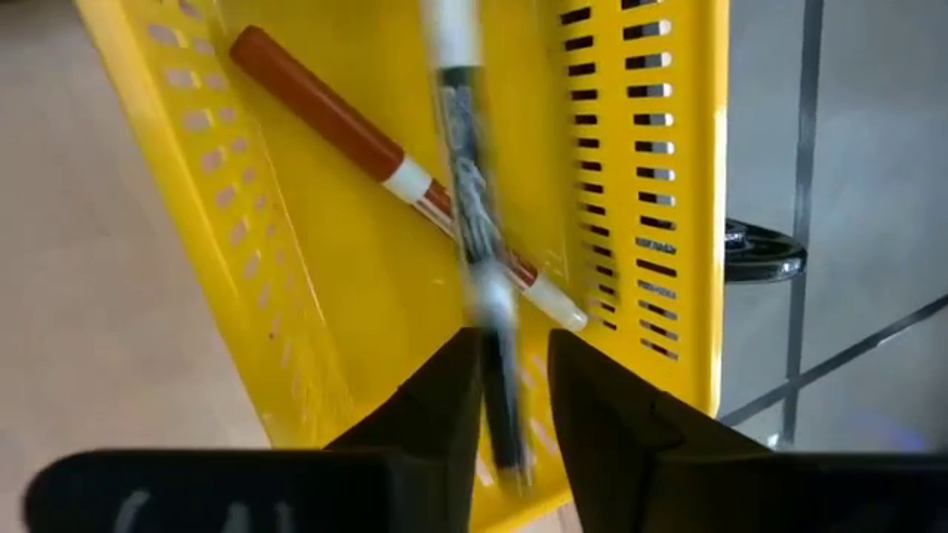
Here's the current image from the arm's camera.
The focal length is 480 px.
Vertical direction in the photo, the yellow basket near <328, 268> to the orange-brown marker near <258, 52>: up.
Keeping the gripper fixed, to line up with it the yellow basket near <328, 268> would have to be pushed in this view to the right.
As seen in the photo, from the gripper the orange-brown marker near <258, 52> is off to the left.
